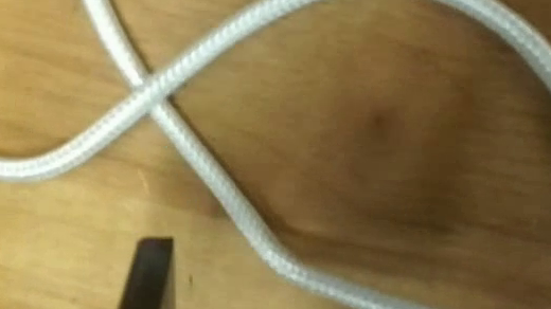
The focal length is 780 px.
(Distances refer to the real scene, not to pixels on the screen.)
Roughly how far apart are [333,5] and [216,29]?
28mm

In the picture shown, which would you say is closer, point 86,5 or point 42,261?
point 86,5

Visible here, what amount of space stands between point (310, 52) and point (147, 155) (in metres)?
0.048

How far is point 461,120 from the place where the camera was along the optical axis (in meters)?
0.185

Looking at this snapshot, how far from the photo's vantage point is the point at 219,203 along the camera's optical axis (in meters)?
0.196

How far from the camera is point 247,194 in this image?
0.639ft

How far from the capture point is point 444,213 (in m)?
0.191

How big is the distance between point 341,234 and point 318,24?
0.172 feet

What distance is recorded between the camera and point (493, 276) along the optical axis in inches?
7.62

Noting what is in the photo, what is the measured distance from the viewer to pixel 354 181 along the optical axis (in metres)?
0.191

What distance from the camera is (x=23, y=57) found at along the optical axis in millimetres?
192

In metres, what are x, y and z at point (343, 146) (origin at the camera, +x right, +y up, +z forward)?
(0.016, 0.002, 0.189)

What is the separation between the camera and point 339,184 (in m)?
0.192

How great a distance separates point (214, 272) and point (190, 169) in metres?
0.028

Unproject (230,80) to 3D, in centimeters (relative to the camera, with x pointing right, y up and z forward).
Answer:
(-1.1, 1.8, 18.8)

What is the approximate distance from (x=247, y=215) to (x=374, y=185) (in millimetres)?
32

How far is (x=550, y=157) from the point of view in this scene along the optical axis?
0.185m

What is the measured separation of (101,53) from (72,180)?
34 mm

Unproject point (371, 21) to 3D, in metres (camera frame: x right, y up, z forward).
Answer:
(0.022, 0.031, 0.181)
